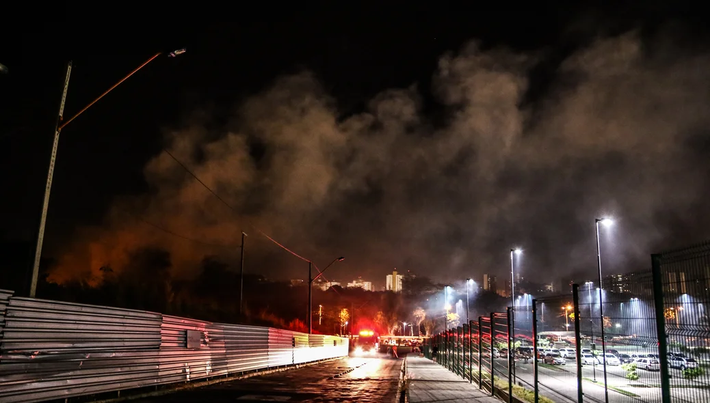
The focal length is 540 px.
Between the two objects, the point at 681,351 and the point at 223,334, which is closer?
the point at 681,351

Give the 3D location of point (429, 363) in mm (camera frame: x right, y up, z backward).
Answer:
(5626, -12203, -40844)

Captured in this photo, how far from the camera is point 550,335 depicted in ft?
39.0

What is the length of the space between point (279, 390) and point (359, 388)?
291 centimetres

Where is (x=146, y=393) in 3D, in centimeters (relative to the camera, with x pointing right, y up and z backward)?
(-561, -517, -1460)

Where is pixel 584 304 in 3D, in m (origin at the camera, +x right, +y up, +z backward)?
(3.87, -1.75, -9.17)

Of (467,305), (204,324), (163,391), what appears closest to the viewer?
(163,391)

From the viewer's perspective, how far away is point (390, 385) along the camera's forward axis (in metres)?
20.2

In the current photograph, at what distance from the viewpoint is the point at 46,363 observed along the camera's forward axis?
10891mm

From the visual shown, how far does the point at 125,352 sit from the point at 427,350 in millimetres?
59082

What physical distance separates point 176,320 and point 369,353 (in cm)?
5785

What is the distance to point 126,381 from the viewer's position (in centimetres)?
1369

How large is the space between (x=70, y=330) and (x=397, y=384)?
12.5 m

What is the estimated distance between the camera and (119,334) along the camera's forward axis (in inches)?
535

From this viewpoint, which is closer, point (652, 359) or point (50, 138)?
point (652, 359)

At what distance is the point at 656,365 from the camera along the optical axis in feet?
21.5

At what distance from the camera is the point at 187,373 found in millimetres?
17672

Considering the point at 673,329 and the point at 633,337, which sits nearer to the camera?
the point at 673,329

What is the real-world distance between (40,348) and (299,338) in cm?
2586

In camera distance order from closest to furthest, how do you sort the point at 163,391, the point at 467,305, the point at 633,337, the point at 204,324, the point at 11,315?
the point at 633,337 < the point at 11,315 < the point at 163,391 < the point at 204,324 < the point at 467,305

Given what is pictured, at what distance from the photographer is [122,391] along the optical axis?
14.0 m

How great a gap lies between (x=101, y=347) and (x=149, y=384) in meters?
2.61

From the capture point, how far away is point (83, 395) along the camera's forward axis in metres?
12.0
